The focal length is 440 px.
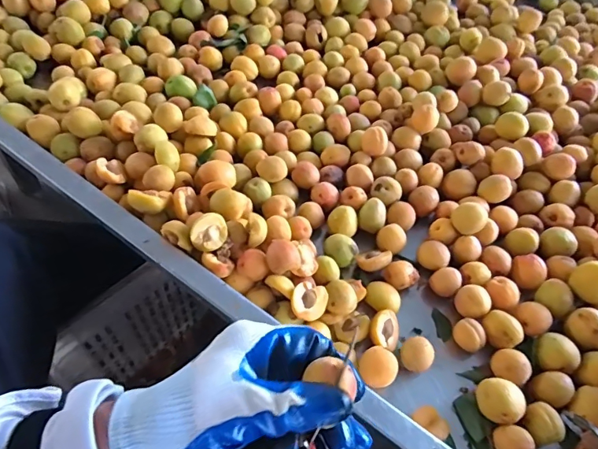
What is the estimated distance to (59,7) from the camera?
0.73m

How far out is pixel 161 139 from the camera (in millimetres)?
563

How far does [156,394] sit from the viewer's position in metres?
0.27

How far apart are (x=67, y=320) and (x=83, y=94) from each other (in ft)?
1.06

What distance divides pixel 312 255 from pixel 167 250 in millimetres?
159

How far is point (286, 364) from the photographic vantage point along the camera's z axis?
0.916ft

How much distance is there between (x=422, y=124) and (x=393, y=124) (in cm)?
4.7

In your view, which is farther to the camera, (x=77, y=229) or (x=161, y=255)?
(x=77, y=229)

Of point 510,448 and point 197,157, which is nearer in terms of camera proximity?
point 510,448

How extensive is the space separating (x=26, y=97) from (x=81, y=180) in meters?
0.20

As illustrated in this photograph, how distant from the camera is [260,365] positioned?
0.900 ft

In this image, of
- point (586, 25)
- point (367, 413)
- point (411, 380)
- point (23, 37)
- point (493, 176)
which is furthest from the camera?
point (586, 25)

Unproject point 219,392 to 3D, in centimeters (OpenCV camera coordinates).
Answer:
(-4.6, 9.7, 25.3)

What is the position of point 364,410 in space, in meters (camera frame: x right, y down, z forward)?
(0.059, 0.166, 0.395)

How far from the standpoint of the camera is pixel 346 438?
28.2 cm

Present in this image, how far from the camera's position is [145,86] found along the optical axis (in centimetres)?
67.5

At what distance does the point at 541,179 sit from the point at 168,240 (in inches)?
19.65

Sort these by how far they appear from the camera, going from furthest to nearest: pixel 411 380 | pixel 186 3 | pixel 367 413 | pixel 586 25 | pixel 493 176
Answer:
pixel 586 25
pixel 186 3
pixel 493 176
pixel 411 380
pixel 367 413

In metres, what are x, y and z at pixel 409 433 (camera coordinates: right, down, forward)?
(0.097, 0.184, 0.388)

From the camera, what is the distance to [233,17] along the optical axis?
78.4cm

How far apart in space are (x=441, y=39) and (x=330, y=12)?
0.21 m

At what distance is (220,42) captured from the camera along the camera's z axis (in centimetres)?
76.1

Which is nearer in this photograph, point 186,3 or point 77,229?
point 77,229
